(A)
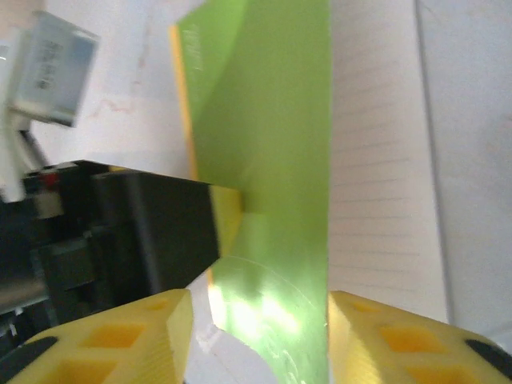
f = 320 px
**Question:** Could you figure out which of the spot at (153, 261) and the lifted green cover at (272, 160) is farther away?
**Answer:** Farther: the lifted green cover at (272, 160)

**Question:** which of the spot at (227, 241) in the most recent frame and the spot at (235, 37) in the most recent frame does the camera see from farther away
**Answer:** The spot at (235, 37) in the most recent frame is the more distant one.

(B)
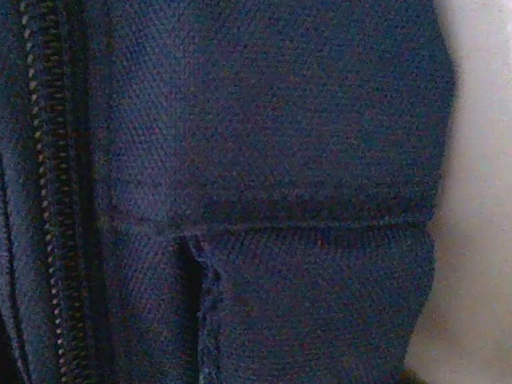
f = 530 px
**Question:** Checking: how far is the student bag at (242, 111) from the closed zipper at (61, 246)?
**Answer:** Roughly 3.1cm.

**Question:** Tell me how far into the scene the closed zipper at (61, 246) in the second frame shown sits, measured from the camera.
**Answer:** It's about 7.1cm away.

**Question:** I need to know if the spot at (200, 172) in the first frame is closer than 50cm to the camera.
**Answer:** yes

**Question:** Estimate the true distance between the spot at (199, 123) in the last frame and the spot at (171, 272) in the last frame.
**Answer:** 2.1cm

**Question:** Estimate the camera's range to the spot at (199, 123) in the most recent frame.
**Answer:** It's 6.7cm away.

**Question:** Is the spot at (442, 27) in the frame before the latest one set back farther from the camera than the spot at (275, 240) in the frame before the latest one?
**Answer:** no

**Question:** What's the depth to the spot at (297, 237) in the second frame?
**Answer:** It's about 7.3cm away.

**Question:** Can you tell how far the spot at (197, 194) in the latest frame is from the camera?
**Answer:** Approximately 6.9cm.

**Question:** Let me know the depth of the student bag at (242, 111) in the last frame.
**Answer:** Roughly 6.8cm.

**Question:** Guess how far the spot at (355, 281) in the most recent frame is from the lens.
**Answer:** Approximately 7.7cm.

